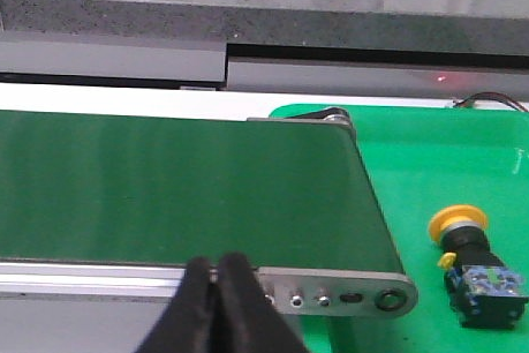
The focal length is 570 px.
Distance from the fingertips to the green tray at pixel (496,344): 285 millimetres.
